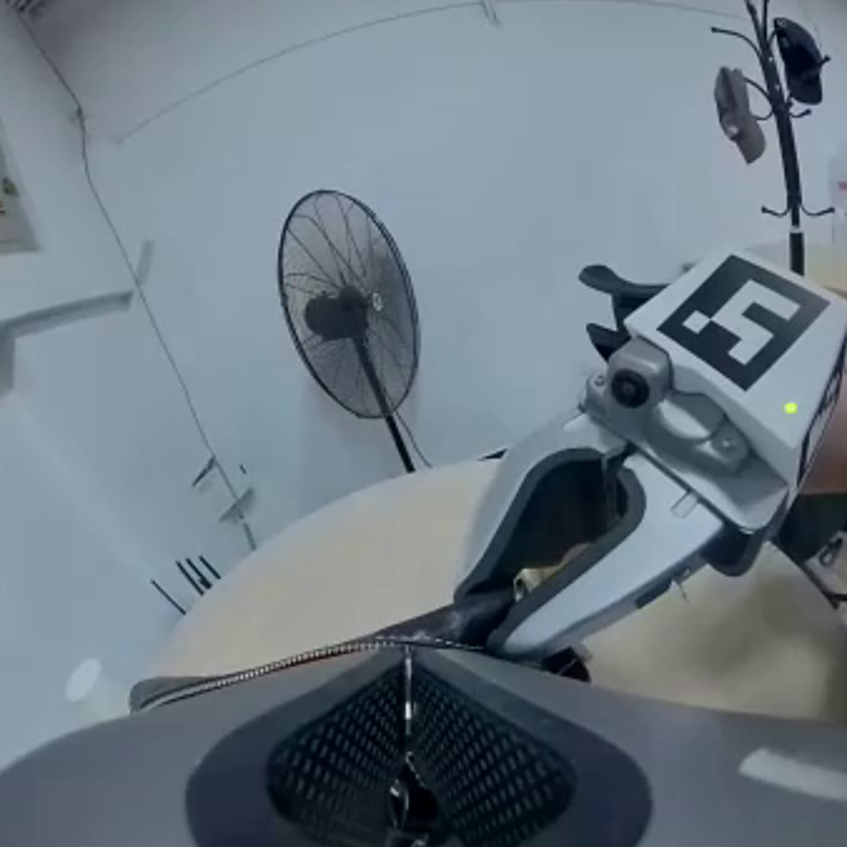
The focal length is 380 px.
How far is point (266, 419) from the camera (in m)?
1.53
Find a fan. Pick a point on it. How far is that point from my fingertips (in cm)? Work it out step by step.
Where the fingertips would meet: pixel (427, 644), depth ~ 11.0 cm
Fan: pixel (349, 301), depth ~ 117.1 cm
Ahead = object depth - fingertip depth = 117.1 - 11.0 = 106.1 cm
Right of the fingertips ~ -17.9 cm
Down from the fingertips ~ -61.0 cm
Distance = sqrt(ahead**2 + right**2 + down**2) = sqrt(106.1**2 + (-17.9)**2 + (-61.0)**2) = 123.7 cm
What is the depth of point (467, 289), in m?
1.43
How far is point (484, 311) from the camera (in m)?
1.48
